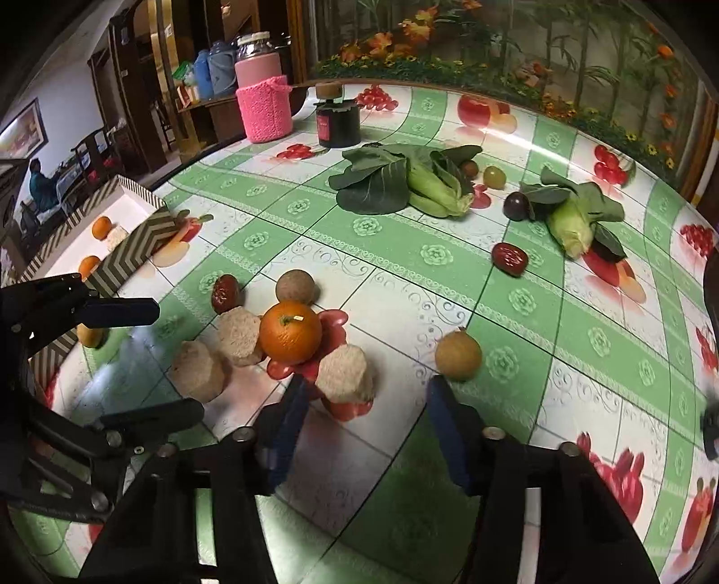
**Which of these is closer to the viewer: the point at <313, 188> or the point at <207, 497>?
[A] the point at <313, 188> [B] the point at <207, 497>**
[B] the point at <207, 497>

**distance camera the point at <448, 515>
[A] 14.3 cm [B] 9.4 cm**
[B] 9.4 cm

**Does the point at <137, 369> lie beyond 7 cm of the camera?
[A] Yes [B] No**
[A] Yes

**Can you measure the point at <448, 515> to the point at <272, 131>?
[A] 47.2 cm [B] 33.0 cm**
[A] 47.2 cm

**How far apart are the point at <183, 116> and the point at <207, 497> in real space, point to point?
[A] 228.4 cm [B] 108.9 cm [C] 24.7 cm [D] 51.9 cm**
[A] 228.4 cm

**What distance separates the point at <183, 116> from the camera?
[A] 65.0 cm [B] 129.5 cm**
[B] 129.5 cm

